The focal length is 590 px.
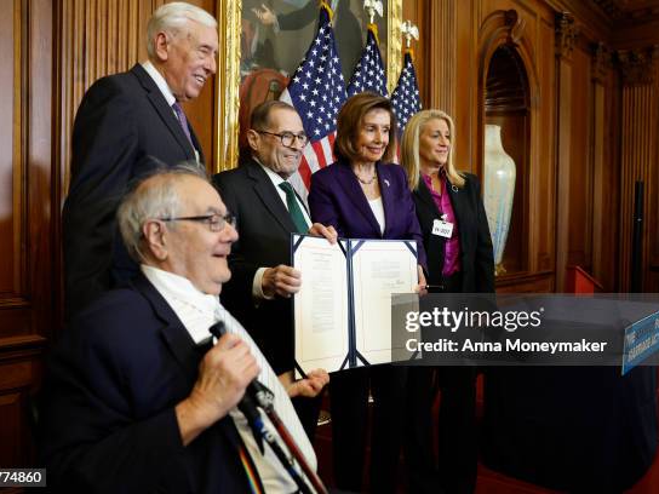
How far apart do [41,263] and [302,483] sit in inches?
71.6

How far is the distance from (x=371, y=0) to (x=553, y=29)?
3.93 meters

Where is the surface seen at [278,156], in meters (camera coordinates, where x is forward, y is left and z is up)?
(2.28, 0.20, 0.35)

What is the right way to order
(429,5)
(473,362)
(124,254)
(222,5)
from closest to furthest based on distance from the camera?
(124,254) < (473,362) < (222,5) < (429,5)

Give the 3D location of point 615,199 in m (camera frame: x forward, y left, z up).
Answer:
(9.05, -4.40, 0.74)

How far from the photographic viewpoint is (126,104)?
1.77 m

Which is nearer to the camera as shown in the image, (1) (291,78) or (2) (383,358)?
(2) (383,358)

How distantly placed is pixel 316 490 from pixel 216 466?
0.23 metres

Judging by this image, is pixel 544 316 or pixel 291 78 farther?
pixel 291 78

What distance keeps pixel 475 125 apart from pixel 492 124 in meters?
1.25

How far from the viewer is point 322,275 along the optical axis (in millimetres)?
1913

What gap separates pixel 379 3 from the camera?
432 cm

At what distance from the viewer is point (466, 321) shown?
9.14ft

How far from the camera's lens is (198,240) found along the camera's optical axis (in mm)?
1326

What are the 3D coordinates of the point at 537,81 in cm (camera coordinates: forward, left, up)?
(685, -242, 193)

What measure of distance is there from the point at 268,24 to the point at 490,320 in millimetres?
2166

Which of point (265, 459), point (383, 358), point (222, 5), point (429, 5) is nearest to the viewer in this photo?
point (265, 459)

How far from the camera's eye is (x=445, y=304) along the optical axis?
2.69 metres

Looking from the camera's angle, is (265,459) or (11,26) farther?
(11,26)

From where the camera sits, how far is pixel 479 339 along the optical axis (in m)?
2.82

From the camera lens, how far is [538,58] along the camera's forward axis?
6919 mm

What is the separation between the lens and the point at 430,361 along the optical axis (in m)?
2.56

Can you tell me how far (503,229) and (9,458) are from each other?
522cm
